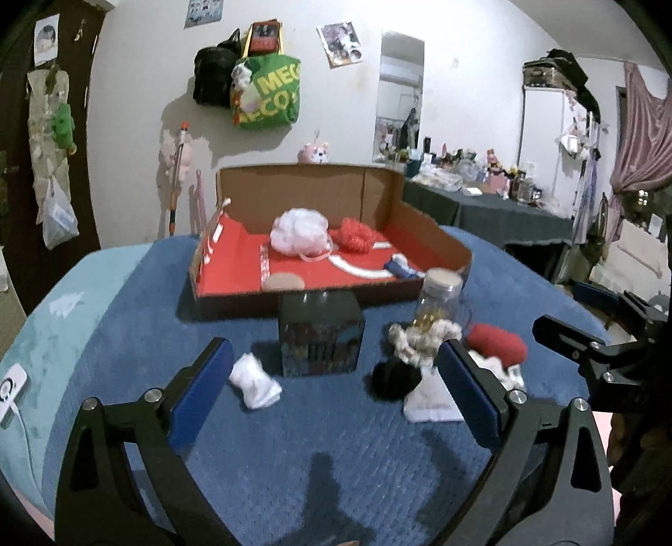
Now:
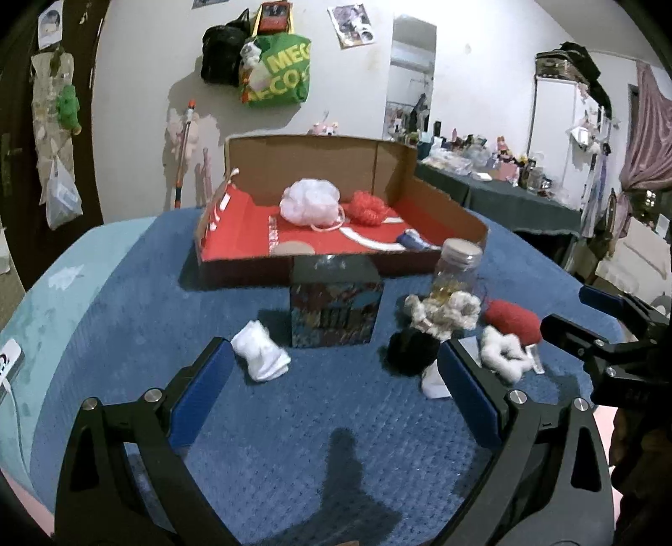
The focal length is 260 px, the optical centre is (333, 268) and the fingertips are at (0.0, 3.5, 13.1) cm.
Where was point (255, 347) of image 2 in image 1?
[249, 378]
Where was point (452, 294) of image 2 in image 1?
[434, 322]
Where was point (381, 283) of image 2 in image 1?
[362, 319]
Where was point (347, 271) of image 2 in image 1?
[331, 309]
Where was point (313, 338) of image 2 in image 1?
[302, 368]
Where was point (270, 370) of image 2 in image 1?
[264, 399]
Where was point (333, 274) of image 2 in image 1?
[318, 312]
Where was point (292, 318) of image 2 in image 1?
[282, 352]
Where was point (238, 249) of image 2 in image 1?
[232, 282]
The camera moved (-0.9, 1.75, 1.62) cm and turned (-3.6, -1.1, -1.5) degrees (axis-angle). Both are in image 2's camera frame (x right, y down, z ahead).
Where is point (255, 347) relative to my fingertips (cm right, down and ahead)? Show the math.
In image 1: (249, 378)
Lens distortion: too large to triangulate
Estimated depth ≈ 17.6 cm
Right of the camera ≈ -5.6 cm
Down from the camera ≈ 5.8 cm
From the fingertips = (right, down, depth) − fingertips = (-5.6, 5.8, 17.6) − (0.0, 3.5, 13.1) = (-5.6, 2.3, 4.5) cm
Between the fingers? no
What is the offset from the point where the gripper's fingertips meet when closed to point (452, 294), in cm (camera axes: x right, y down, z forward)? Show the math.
In image 1: (434, 322)
Lens distortion: too large to triangulate
Estimated depth ≈ 22.3 cm
Right of the camera ≈ 11.1 cm
Down from the camera ≈ 2.4 cm
From the fingertips = (right, down, depth) − fingertips = (11.1, 2.4, 22.3) − (0.0, 3.5, 13.1) = (11.1, -1.1, 9.2) cm
Between the fingers? no
